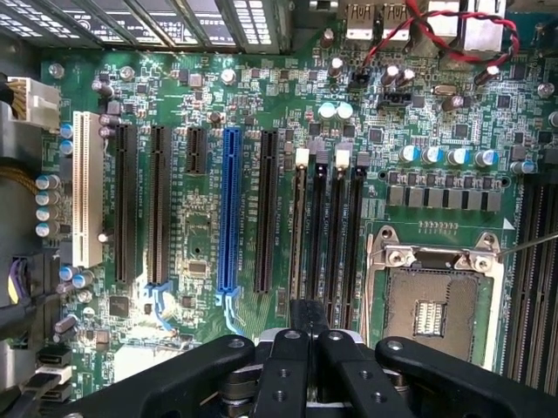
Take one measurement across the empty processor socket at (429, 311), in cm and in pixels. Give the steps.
Real span: about 4.9 cm
Edges: (387, 306), (473, 317)
Apparent span = sqrt((473 - 387)^2 + (317 - 306)^2) = 87 px
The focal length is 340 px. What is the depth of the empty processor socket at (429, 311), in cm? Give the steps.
Depth = focal length * real span / apparent span = 340 * 4.9 / 87 = 19.1 cm
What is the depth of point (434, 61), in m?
0.181
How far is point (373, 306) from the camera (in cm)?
19.5
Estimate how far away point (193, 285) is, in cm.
20.1
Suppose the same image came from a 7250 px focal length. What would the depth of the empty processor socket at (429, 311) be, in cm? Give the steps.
Depth = focal length * real span / apparent span = 7250 * 4.9 / 87 = 408.3 cm
